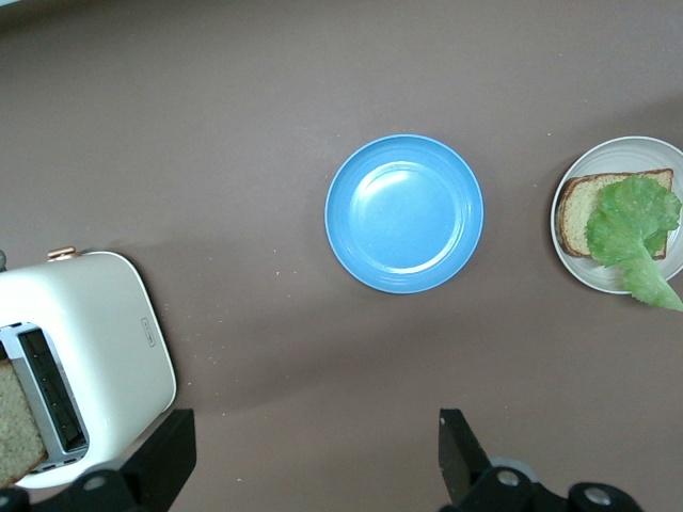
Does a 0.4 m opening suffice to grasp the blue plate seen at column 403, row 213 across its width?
yes
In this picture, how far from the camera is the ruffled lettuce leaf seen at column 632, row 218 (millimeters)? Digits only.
489
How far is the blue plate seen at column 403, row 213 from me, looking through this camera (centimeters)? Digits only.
53.2
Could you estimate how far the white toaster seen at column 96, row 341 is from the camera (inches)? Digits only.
16.4
